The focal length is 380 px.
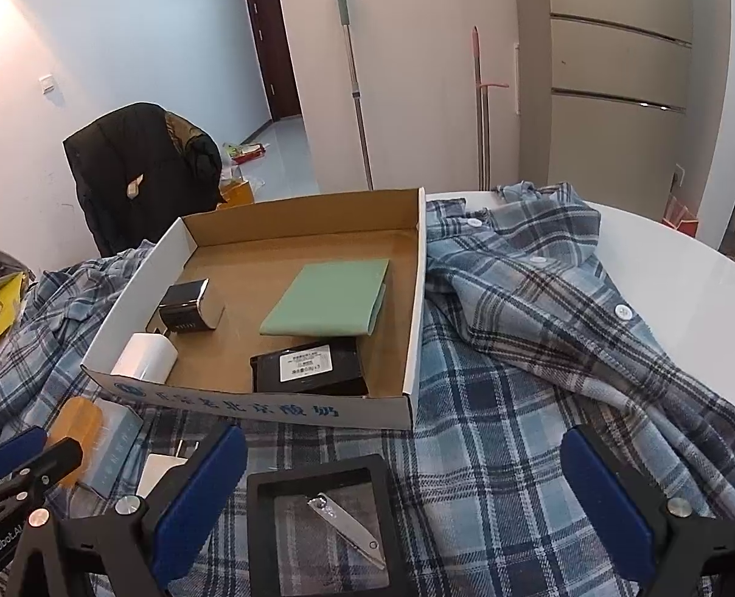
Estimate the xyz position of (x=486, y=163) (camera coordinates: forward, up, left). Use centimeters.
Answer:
(135.0, 53.5, -45.6)

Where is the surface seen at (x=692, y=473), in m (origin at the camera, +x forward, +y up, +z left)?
(0.112, -0.082, -0.154)

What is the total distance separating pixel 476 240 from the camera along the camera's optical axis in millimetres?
291

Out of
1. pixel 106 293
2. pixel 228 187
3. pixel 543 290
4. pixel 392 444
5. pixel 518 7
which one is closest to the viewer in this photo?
pixel 392 444

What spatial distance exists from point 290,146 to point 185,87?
1112 millimetres

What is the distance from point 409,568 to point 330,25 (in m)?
1.682

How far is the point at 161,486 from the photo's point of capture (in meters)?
0.072

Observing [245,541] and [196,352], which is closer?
[245,541]

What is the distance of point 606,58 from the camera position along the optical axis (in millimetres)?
785

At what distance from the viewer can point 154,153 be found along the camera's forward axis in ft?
3.920

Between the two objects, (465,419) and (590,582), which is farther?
(465,419)

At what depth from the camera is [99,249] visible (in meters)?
1.349

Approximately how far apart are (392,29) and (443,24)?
208mm

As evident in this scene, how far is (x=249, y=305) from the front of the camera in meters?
0.284

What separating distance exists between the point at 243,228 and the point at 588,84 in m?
1.112

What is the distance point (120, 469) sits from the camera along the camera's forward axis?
188mm

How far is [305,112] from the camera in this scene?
151.1cm

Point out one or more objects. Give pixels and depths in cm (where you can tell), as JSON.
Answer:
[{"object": "clear plastic box", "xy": [113, 445]}, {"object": "orange block", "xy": [76, 421]}, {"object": "nail clipper", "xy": [347, 526], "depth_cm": 15.1}]
